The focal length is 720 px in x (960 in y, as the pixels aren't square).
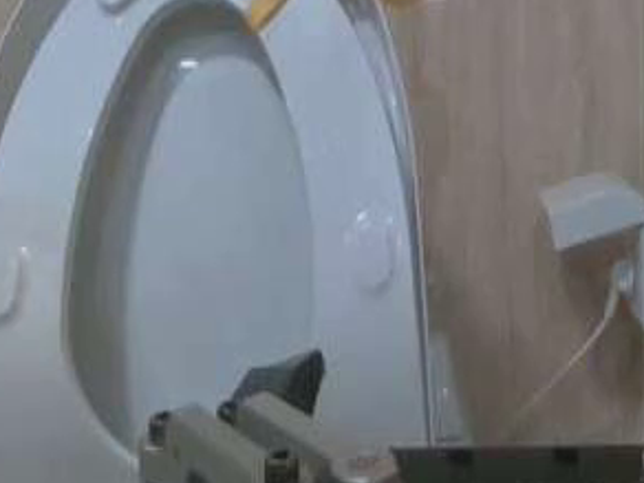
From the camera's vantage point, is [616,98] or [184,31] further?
[616,98]

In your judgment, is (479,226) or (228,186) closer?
(228,186)

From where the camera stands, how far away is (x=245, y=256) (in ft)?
2.160

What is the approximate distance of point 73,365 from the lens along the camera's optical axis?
2.067 ft

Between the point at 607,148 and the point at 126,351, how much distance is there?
59.5 cm

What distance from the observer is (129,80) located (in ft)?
2.101

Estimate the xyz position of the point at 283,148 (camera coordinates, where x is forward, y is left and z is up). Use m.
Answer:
(0.644, 0.032, 0.062)

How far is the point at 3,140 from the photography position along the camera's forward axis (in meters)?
0.636

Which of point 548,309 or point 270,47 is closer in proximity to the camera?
point 270,47

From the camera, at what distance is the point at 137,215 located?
2.180 feet

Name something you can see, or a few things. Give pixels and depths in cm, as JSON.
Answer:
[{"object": "lid", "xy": [188, 210], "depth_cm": 66.4}]

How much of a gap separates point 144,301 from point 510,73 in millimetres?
491

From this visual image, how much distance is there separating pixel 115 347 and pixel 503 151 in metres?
0.498

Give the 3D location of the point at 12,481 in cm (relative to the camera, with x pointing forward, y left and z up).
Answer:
(64.7, 24.0, -14.1)

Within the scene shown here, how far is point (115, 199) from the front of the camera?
65.1cm

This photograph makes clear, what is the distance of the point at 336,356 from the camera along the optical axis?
1.921 feet

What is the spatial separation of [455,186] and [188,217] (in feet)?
1.284

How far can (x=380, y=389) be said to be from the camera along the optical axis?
1.910ft
